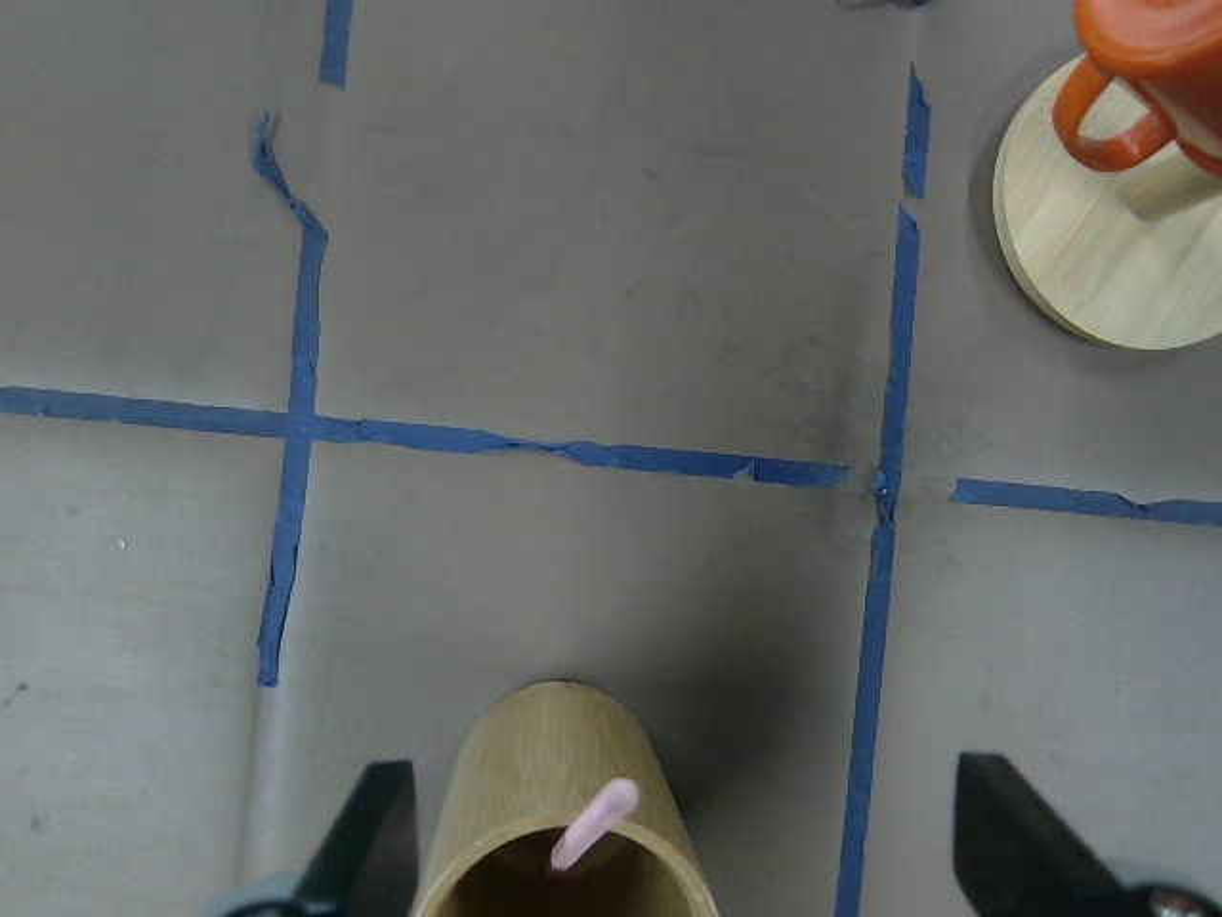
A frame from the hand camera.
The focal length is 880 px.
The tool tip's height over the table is 193 millimeters.
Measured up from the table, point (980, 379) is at 0 millimeters.
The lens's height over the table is 351 millimeters.
